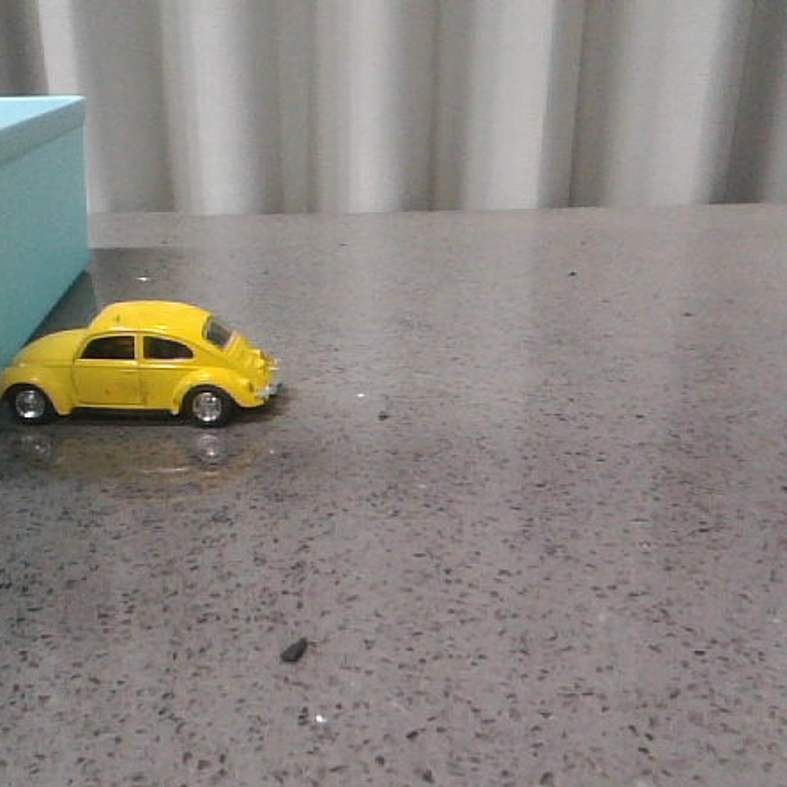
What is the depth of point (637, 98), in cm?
72.8
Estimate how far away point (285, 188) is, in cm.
77.1
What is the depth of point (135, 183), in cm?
75.4
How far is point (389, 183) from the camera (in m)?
0.717
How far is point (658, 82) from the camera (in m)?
0.709
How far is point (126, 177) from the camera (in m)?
0.745
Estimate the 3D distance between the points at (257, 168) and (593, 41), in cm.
31.2
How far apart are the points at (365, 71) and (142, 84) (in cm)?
20.0
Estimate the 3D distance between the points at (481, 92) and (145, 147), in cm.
29.2
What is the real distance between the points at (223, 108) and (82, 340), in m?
0.430
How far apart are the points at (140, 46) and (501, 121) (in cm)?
31.1
